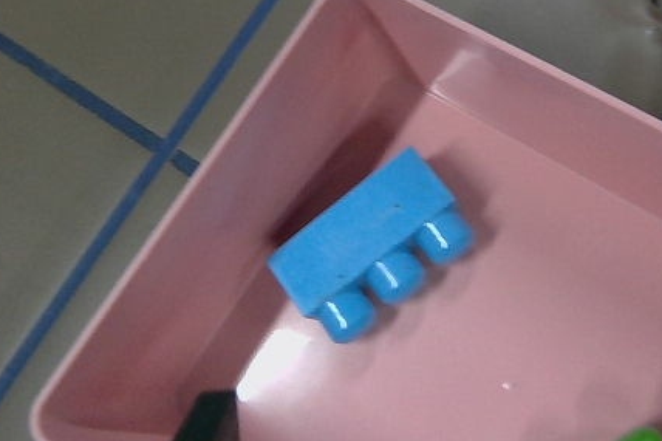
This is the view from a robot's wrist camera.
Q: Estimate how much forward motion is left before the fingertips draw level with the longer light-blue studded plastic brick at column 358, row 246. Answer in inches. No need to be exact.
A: 8 inches
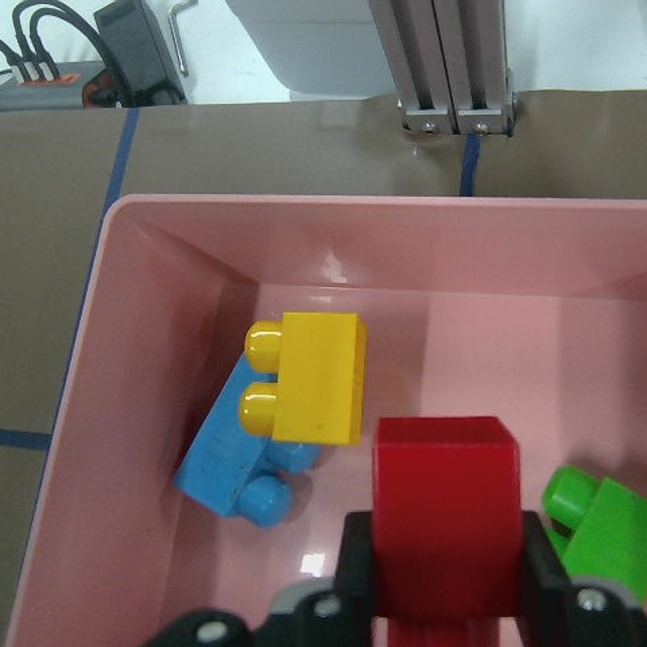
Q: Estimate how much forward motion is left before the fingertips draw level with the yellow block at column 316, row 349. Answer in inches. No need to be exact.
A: 6 inches
